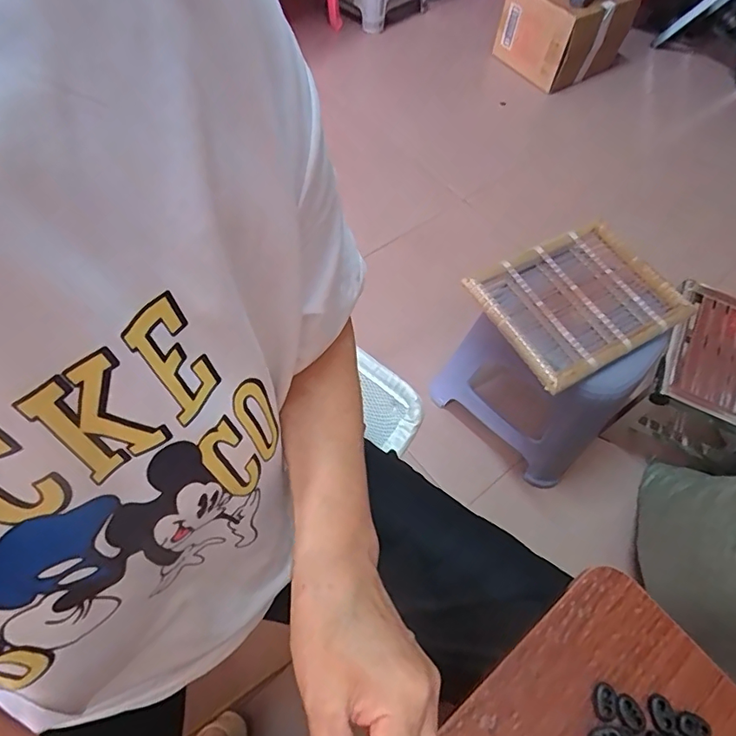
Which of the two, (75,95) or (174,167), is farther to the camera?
(174,167)

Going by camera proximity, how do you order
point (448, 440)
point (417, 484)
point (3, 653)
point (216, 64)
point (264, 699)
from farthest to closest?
point (448, 440), point (264, 699), point (417, 484), point (3, 653), point (216, 64)

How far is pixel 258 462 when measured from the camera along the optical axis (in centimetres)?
30.2

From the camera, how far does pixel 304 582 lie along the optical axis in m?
0.26

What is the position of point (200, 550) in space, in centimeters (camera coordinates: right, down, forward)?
(-11.1, 12.2, 33.4)

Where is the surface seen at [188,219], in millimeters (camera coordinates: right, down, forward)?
(-74, -62, 208)

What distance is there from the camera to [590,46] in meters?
1.58

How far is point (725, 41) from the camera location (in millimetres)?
2012

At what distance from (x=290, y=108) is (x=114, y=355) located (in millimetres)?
133

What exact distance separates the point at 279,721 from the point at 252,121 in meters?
0.82

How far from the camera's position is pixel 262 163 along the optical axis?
0.736 feet

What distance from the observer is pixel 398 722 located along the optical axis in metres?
0.21

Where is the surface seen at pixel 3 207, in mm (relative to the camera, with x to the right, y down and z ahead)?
(-113, -50, 155)

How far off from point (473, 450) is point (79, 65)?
0.96 meters

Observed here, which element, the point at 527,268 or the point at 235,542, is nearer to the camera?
the point at 235,542

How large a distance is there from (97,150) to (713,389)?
127.6 centimetres

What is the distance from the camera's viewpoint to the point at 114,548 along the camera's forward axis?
0.25m

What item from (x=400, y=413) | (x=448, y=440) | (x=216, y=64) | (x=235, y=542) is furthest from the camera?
(x=448, y=440)

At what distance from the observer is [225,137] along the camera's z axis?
0.681 ft

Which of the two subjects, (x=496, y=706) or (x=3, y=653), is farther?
(x=496, y=706)

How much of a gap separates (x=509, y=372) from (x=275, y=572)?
0.64 meters

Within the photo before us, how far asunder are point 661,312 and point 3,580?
89.8 centimetres

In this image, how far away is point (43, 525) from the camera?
21.6cm
